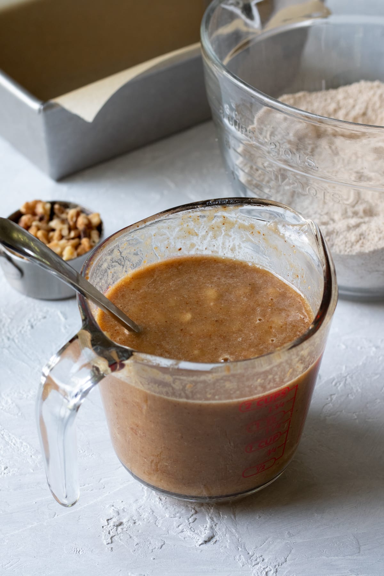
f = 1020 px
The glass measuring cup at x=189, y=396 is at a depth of 0.442 m.
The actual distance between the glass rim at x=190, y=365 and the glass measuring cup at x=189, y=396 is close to 0.021 m.
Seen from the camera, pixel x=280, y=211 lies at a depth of 0.507 m.
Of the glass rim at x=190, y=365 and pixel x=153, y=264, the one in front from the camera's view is the glass rim at x=190, y=365.
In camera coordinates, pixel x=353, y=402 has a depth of 0.562 m.
